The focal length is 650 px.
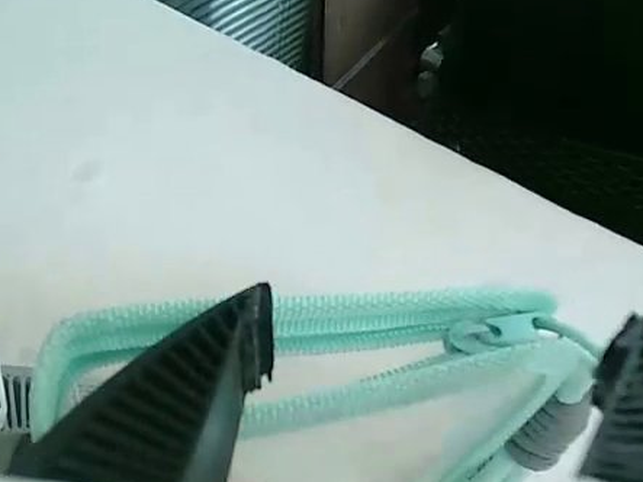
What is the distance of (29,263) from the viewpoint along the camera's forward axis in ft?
1.294

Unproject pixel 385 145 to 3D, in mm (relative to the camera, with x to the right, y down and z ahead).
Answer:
(49, -72, 492)

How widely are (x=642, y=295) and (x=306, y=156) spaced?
0.242 metres

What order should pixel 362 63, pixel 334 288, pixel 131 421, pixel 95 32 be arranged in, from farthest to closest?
pixel 362 63 > pixel 95 32 > pixel 334 288 > pixel 131 421

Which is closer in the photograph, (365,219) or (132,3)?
(365,219)

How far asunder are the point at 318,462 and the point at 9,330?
184 millimetres

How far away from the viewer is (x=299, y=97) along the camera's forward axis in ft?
1.729

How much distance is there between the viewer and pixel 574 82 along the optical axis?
629 mm

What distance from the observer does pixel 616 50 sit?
1.865 ft

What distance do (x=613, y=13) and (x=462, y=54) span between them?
19.8 centimetres

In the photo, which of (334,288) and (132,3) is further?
(132,3)

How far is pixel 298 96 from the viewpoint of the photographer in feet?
1.734

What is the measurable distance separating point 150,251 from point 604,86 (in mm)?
449

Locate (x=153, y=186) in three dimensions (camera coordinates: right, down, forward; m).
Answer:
(-0.115, -0.037, 0.446)

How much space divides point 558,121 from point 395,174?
29.8 cm

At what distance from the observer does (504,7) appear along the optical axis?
62.4cm

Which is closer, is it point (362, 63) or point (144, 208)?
point (144, 208)

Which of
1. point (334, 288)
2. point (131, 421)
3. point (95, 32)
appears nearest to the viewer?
point (131, 421)

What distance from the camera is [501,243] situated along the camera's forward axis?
43.6cm

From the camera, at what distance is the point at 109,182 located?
0.444 m

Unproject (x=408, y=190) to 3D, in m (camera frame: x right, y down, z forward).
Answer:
(0.061, -0.035, 0.460)

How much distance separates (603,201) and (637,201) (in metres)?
0.034

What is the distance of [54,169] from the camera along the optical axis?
449 mm
